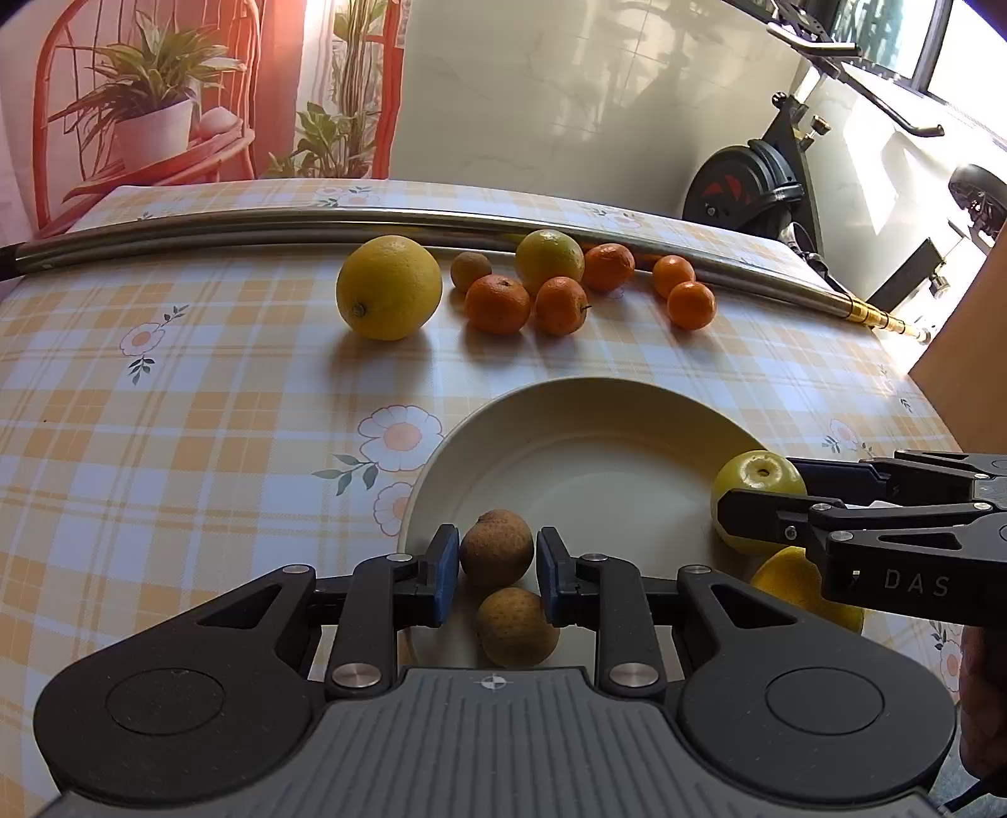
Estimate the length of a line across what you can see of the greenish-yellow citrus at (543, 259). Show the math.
Real size ≈ 4.5 cm
Opposite edges: (514, 267), (581, 250)
Apparent size = √((581 - 514)² + (267 - 250)²) = 69 px
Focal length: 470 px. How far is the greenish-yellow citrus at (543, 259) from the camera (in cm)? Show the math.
Distance from the camera = focal length × real size / apparent size = 470 × 4.5 / 69 = 30.7 cm
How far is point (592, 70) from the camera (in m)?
1.076
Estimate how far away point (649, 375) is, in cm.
27.9
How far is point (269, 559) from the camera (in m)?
0.162
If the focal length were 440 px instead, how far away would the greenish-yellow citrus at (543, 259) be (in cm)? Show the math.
Distance from the camera = focal length × real size / apparent size = 440 × 4.5 / 69 = 28.7 cm
